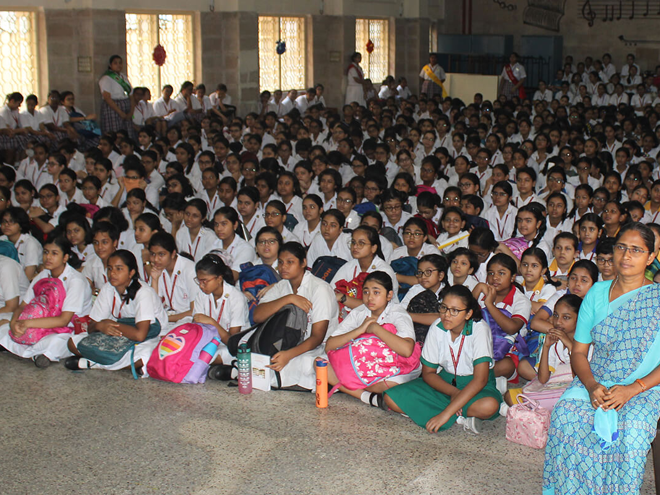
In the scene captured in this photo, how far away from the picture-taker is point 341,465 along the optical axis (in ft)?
14.5

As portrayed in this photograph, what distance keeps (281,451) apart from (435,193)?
3768mm

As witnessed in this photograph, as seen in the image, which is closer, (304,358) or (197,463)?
(197,463)

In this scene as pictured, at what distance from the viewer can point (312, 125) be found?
39.0ft

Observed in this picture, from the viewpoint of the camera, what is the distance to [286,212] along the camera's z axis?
313 inches

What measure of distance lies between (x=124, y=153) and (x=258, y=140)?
60.8 inches

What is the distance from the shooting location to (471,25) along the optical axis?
22049 millimetres

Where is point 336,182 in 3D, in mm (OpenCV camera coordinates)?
(63, -578, 8375)

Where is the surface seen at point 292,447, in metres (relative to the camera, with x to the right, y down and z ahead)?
(-0.18, 0.98, 4.65)

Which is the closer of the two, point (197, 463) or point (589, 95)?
point (197, 463)

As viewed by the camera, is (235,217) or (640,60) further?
(640,60)

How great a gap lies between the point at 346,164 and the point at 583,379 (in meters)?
6.81

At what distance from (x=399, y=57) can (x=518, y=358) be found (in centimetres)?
1542

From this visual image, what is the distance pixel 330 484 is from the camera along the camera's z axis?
13.9 ft

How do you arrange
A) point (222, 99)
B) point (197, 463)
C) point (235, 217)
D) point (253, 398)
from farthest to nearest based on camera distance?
point (222, 99)
point (235, 217)
point (253, 398)
point (197, 463)

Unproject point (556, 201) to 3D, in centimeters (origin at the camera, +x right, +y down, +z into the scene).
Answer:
(168, -34, 688)

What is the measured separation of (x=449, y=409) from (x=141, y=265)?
3.08 metres

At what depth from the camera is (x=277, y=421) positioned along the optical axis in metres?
4.98

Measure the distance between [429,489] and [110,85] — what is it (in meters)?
11.1

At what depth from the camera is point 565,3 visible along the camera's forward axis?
812 inches

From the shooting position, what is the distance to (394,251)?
6.70 metres

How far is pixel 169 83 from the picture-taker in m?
15.9

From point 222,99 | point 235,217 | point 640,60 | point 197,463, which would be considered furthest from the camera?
point 640,60
